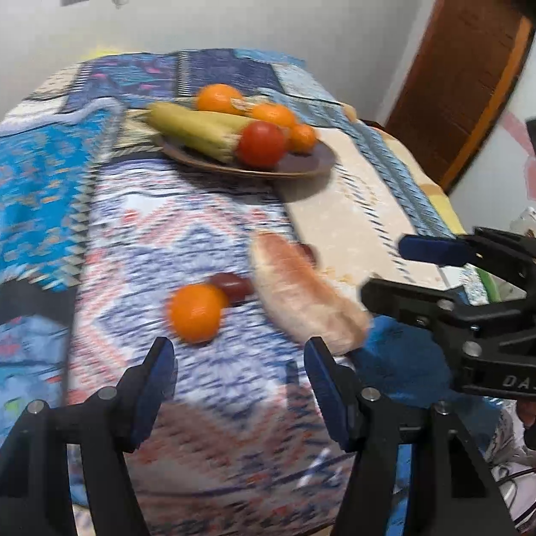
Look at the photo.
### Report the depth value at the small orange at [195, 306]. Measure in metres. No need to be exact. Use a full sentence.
The small orange at [195, 306] lies at roughly 0.14 m from the camera.

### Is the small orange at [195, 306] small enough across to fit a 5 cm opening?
yes

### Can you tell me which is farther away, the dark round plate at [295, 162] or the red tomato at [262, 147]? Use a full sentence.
Looking at the dark round plate at [295, 162] and the red tomato at [262, 147], the one further back is the dark round plate.

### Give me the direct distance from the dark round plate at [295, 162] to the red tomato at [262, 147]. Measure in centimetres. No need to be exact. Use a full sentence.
Between the dark round plate at [295, 162] and the red tomato at [262, 147], the distance is 7 cm.

